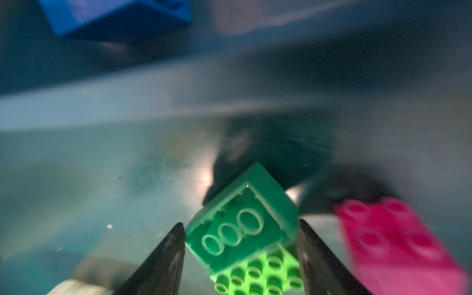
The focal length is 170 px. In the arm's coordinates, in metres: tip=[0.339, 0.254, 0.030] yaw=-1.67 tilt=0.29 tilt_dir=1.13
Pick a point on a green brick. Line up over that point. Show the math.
Green brick: pixel (246, 222)
Spot straight below the gripper: (235, 230)
Gap right in the picture ≈ 0.008 m
Gap up in the picture ≈ 0.015 m
Picture right, in the arm's axes = (cos(yaw), sin(yaw)) = (cos(-1.67), sin(-1.67)) = (-0.099, -0.995)
Picture up, in the arm's axes = (-sin(yaw), cos(yaw)) = (0.995, -0.099)
Move = gap right × picture right + gap up × picture up = 0.008 × (-0.099, -0.995) + 0.015 × (0.995, -0.099) = (0.014, -0.009) m
Goal = tip + move = (0.339, 0.254) + (0.014, -0.009) = (0.353, 0.245) m
Distance to move = √(0.014² + (-0.009)²) = 0.017 m
Lined up before moving (within 0.02 m)? 0.017 < 0.02, so yes
